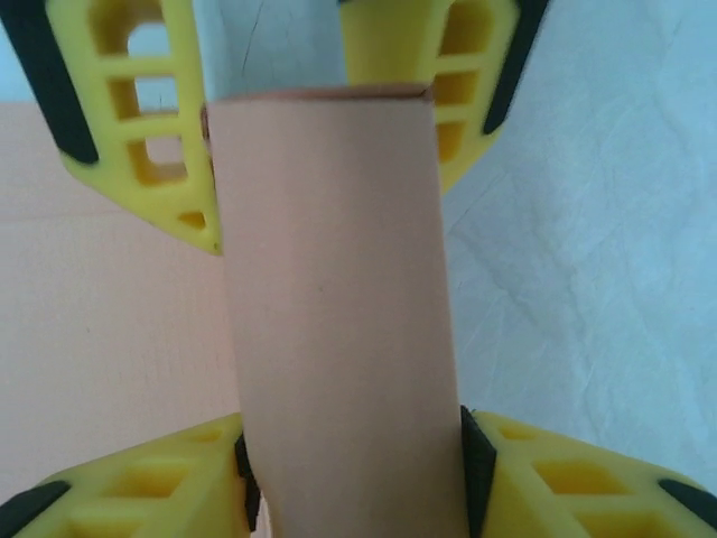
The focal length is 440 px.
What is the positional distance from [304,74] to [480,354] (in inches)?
5.78

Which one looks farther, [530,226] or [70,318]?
[530,226]

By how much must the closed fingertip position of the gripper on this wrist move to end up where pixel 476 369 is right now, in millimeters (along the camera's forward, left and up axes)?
(114, -57, -11)

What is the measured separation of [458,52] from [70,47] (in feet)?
0.221

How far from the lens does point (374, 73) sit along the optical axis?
9.3cm

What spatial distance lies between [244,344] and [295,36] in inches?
5.93

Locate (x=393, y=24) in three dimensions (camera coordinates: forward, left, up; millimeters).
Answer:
(81, -8, 46)

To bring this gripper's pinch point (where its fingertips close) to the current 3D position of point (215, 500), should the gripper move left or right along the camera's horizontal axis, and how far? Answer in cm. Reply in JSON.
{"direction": "left", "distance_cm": 2.2}

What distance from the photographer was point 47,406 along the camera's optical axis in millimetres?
153

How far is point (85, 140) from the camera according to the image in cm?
7.4

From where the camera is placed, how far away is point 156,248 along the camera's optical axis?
6.43 inches

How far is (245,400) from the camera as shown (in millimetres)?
75

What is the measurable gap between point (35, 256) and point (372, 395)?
0.140 meters

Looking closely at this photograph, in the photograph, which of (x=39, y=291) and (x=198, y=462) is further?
(x=39, y=291)

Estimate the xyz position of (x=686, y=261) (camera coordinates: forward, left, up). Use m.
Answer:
(0.249, -0.191, 0.005)

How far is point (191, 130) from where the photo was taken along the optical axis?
3.00 inches

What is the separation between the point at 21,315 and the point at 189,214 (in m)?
0.104

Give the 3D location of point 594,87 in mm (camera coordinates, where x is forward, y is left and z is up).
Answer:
(227, -126, 95)

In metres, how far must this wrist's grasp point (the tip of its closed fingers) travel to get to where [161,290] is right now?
0.106

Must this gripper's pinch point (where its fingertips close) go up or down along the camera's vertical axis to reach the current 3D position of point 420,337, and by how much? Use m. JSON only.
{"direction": "up", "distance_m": 0.023}

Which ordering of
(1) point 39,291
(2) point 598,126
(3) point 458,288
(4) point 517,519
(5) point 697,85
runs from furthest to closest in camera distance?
(5) point 697,85, (2) point 598,126, (3) point 458,288, (1) point 39,291, (4) point 517,519

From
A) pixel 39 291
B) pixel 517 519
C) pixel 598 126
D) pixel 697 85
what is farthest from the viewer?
pixel 697 85

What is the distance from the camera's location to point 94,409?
0.516 feet

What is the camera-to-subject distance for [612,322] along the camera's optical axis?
0.764ft

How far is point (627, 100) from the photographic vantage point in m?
0.234

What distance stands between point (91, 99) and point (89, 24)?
0.011m
